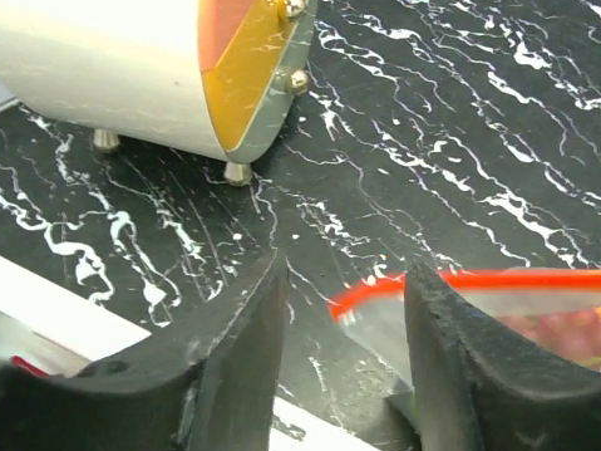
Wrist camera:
<question>between pixel x=173, y=92 and pixel x=6, y=81 which is further from camera</question>
<answer>Pixel x=6, y=81 is the more distant one.</answer>
<question>what depth is pixel x=99, y=141 at
Roughly is fine.</question>
<answer>Maybe 49 centimeters.</answer>
<question>What's the camera's distance to pixel x=202, y=383? Roughly is fine.</question>
<answer>7 centimeters or so.</answer>
<question>Which is the far one, pixel x=265, y=253 or pixel x=124, y=94?</question>
<answer>My answer is pixel x=265, y=253.</answer>
<question>How far into the scene is pixel x=151, y=104, counting from the camera? Roughly is fine.</question>
<answer>Maybe 36 centimeters.</answer>
<question>What is the true 3D distance from pixel x=151, y=104 to pixel x=99, y=141? Roughly is fine.</question>
<answer>It's about 16 centimeters.</answer>
